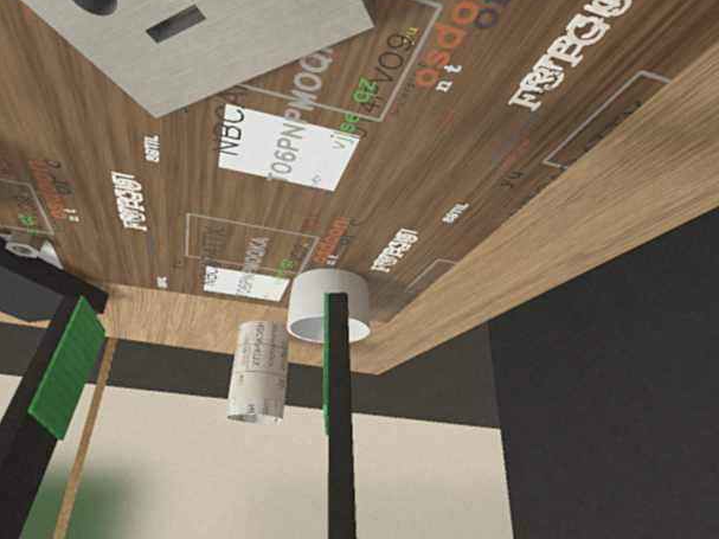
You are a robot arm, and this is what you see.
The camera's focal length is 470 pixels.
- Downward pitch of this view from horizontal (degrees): 27°
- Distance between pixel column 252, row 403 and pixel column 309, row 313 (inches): 5.5 inches
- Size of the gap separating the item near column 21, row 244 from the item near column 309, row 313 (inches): 7.3 inches
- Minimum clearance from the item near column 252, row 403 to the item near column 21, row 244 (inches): 7.8 inches
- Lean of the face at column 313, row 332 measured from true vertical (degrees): 1°
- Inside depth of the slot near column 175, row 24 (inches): 0.4 inches
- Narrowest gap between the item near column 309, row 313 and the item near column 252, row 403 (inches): 3.1 inches
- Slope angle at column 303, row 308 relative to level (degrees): 89°
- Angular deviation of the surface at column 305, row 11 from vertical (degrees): 90°
